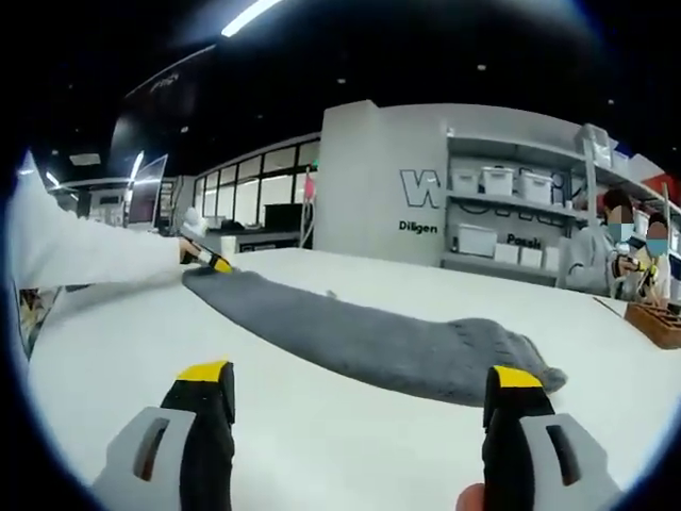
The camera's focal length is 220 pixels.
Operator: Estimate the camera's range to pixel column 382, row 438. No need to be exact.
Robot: approximately 0.14 meters
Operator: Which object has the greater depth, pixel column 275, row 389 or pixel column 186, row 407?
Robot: pixel column 275, row 389
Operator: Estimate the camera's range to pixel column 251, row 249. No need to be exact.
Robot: approximately 2.39 meters
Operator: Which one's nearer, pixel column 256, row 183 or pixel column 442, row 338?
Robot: pixel column 442, row 338
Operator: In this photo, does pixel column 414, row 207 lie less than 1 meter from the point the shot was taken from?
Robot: no
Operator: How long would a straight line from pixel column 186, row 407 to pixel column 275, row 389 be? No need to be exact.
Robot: approximately 0.13 meters
